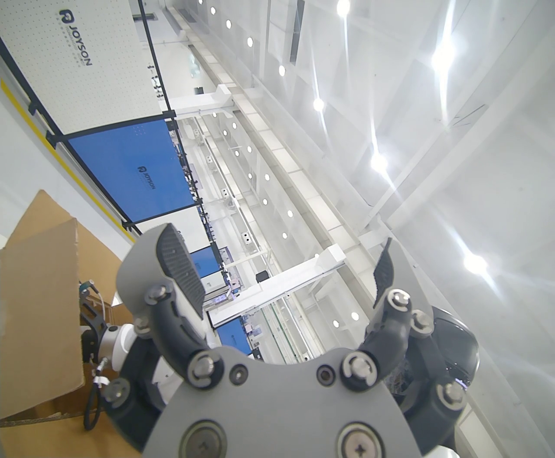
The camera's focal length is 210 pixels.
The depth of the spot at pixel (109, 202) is 100 inches.
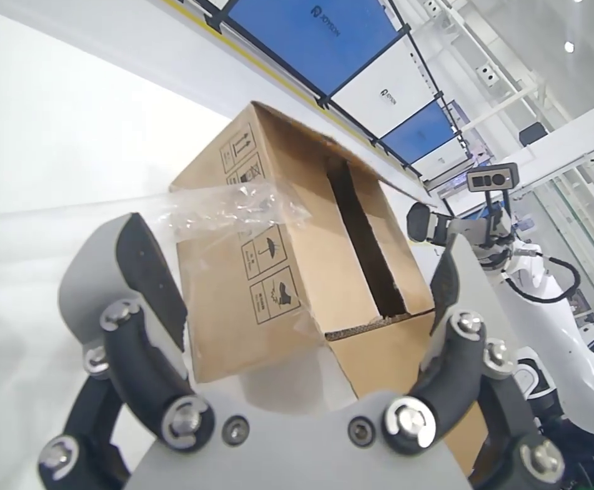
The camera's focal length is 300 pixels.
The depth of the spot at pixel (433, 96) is 146 inches.
